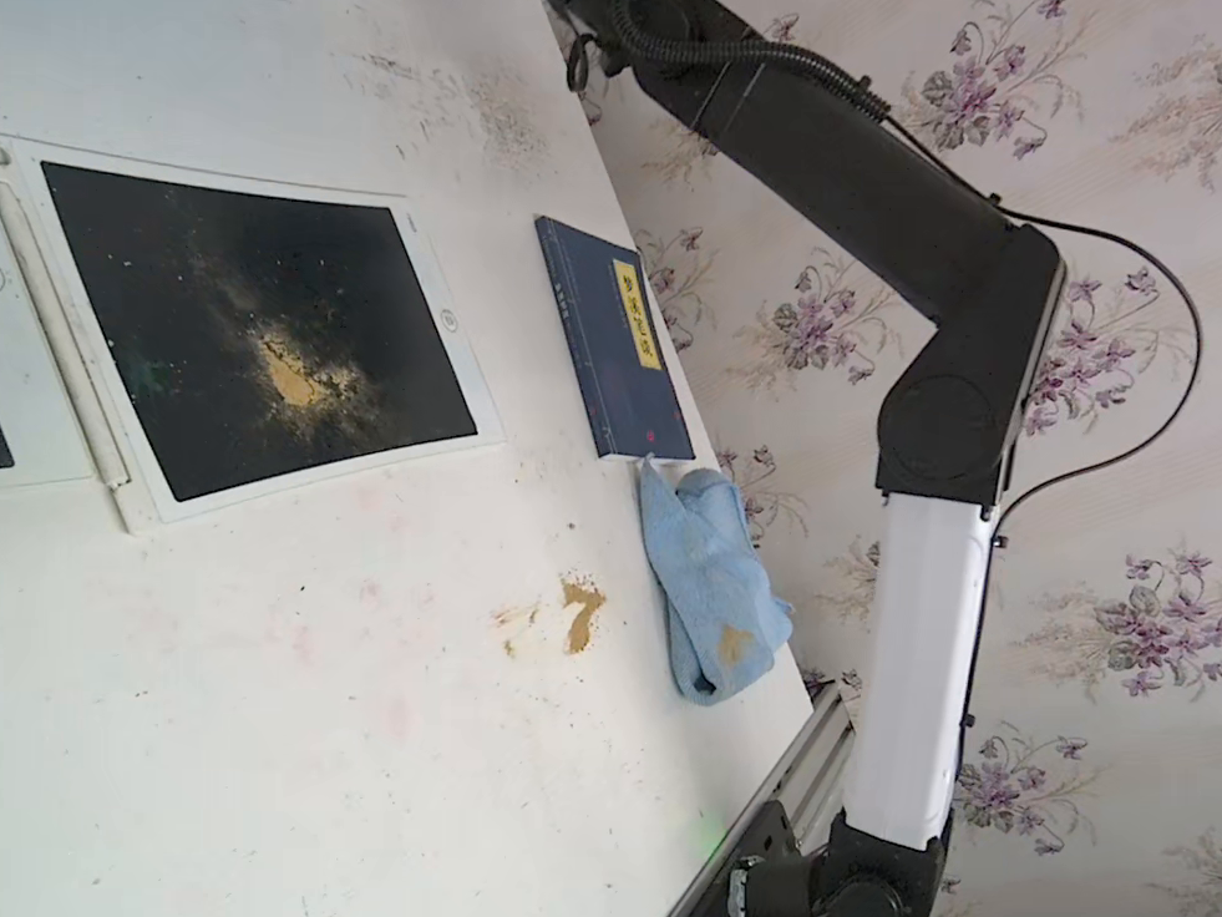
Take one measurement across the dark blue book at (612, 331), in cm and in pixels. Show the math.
Actual span ≈ 18.1 cm
Edges: (585, 233), (646, 455)
Span in the image = √((646 - 585)² + (455 - 233)²) = 230 px
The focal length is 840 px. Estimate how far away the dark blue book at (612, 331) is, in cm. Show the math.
Distance from the camera = focal length × actual span / span in the image = 840 × 18.1 / 230 = 66.1 cm
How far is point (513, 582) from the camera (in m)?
0.507
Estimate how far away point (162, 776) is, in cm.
31.3
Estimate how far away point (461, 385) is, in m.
0.518
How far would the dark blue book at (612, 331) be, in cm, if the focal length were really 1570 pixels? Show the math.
Distance from the camera = focal length × actual span / span in the image = 1570 × 18.1 / 230 = 123.6 cm
